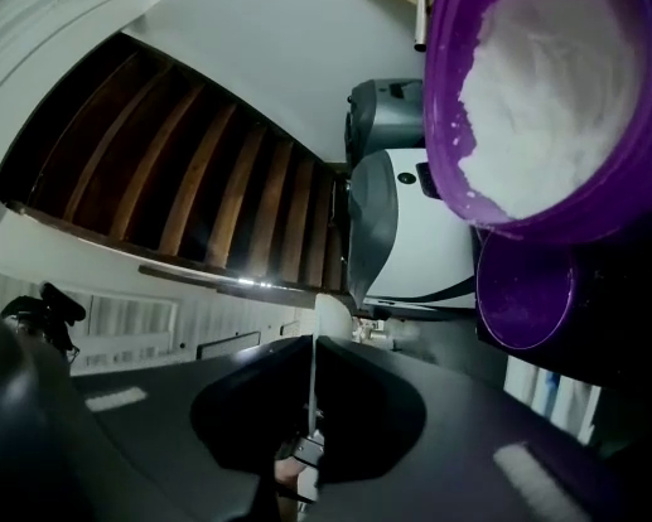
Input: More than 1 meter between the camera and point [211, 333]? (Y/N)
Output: Y.
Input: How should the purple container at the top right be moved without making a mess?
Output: Keep it upright and move it slowly so the white contents don't spill.
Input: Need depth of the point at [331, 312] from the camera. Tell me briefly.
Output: Around 0.130 meters.
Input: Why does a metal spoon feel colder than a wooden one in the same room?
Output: Metal conducts heat away from your hand faster than wood does.
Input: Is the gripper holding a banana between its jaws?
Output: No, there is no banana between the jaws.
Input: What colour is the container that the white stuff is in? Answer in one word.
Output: Purple
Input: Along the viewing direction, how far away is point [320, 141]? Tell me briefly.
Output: Depth: 1.496 meters.
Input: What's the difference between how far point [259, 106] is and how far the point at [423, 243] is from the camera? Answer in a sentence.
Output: It's 0.676 meters farther away.
